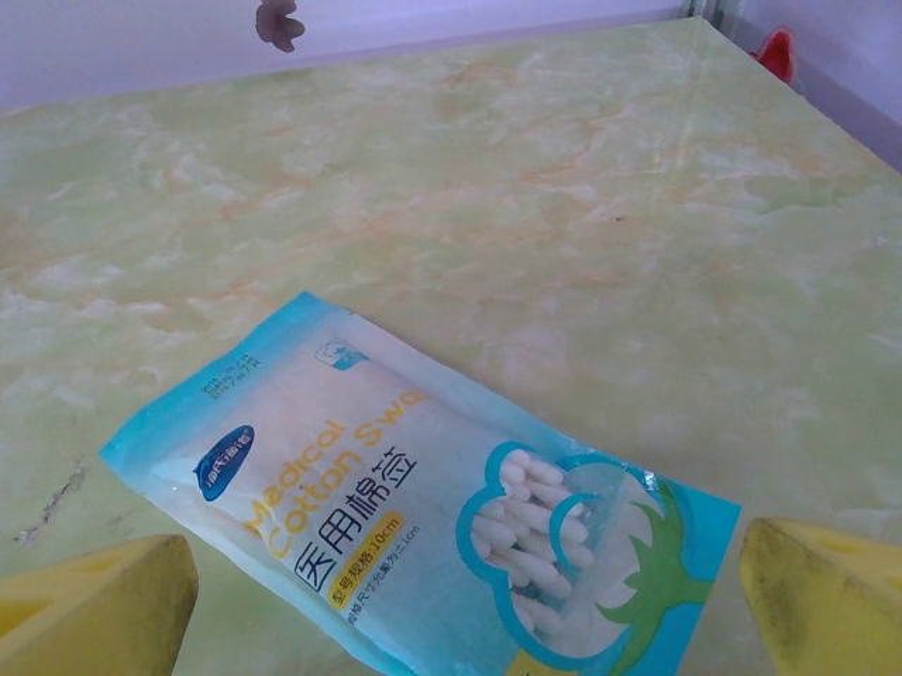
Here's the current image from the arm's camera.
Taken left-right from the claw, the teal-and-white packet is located 10 mm to the left.
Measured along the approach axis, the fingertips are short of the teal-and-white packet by 40 mm.
